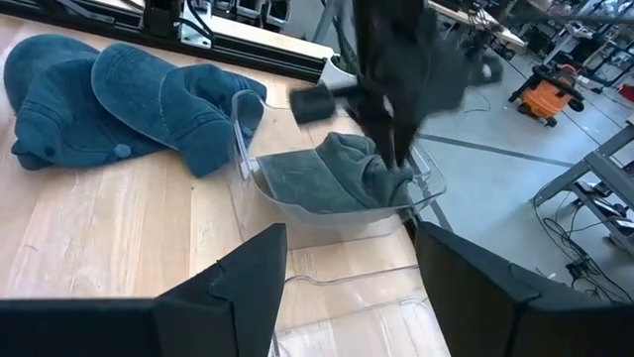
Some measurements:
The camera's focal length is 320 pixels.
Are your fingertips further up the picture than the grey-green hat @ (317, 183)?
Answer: no
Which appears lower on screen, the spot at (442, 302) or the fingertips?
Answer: the spot at (442, 302)
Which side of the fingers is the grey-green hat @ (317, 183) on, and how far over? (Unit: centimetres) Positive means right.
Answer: -1.2
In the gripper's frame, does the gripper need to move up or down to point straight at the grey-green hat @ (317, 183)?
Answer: down
